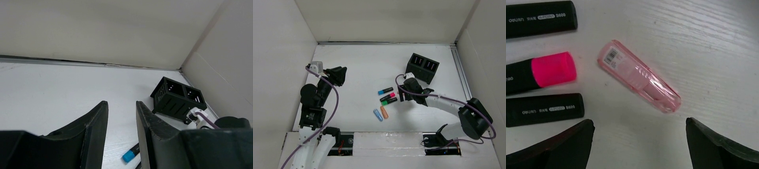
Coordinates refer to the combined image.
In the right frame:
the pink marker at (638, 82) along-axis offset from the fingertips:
4.0 centimetres
